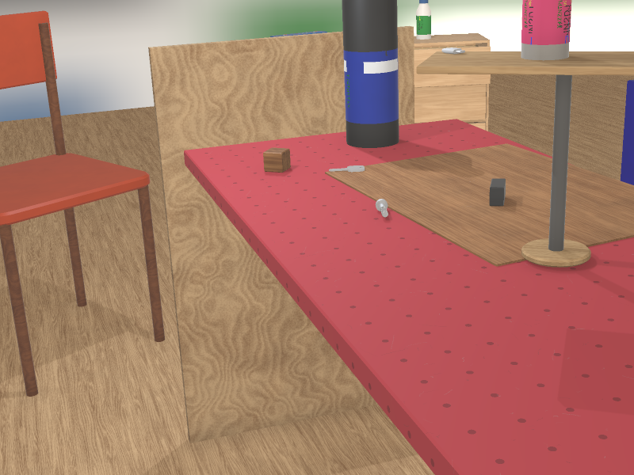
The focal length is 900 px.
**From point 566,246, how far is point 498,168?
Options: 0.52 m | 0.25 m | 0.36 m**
0.36 m

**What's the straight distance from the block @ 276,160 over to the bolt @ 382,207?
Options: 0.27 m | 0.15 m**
0.27 m

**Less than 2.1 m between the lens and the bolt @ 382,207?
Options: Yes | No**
Yes

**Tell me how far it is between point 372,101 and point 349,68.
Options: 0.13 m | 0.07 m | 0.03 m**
0.07 m

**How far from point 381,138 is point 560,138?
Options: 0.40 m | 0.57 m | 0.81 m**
0.57 m

